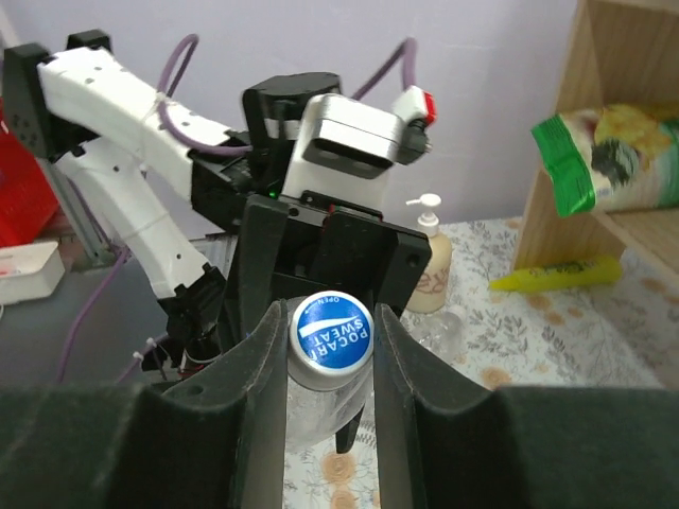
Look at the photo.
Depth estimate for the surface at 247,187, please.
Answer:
33.2 centimetres.
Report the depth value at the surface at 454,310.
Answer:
66.2 centimetres.
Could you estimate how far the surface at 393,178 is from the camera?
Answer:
82.0 centimetres.
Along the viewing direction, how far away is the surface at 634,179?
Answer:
44.5 centimetres.
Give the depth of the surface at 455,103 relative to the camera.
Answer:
74.3 centimetres.
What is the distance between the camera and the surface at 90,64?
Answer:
37.7 centimetres.
